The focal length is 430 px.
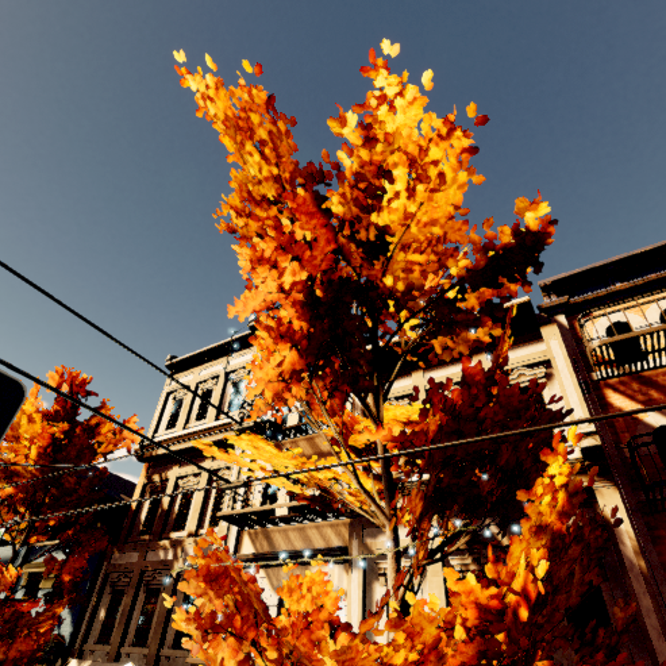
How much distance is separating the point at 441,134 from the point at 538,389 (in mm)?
3129

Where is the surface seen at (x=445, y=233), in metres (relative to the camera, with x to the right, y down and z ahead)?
(1.42, -1.29, 5.61)

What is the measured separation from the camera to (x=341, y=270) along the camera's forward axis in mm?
6431

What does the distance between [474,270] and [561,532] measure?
3.13 metres

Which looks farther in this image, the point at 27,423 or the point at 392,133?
the point at 27,423

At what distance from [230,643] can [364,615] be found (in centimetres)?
519

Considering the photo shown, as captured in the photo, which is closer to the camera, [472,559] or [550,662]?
[550,662]

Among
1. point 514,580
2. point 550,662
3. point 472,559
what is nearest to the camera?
point 514,580

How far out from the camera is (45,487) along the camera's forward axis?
12777 millimetres

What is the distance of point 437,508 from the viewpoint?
5079mm

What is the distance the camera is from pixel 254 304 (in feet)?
17.7

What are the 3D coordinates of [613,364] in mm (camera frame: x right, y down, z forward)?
(5860, 634, 9362)

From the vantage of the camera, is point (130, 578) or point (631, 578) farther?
point (130, 578)

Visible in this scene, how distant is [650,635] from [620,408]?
3.86 metres

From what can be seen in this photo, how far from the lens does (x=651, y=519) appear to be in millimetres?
7577

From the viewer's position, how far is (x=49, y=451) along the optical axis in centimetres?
1211

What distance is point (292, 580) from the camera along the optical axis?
6855 millimetres

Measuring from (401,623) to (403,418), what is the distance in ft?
18.8

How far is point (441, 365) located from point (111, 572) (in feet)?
39.7

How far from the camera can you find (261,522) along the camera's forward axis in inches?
444

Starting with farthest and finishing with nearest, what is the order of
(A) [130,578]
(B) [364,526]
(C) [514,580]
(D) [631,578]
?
(A) [130,578] > (B) [364,526] > (D) [631,578] > (C) [514,580]

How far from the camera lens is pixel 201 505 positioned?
13.5 m

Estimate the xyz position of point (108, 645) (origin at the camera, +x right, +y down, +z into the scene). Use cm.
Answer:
(-640, 887, 1201)
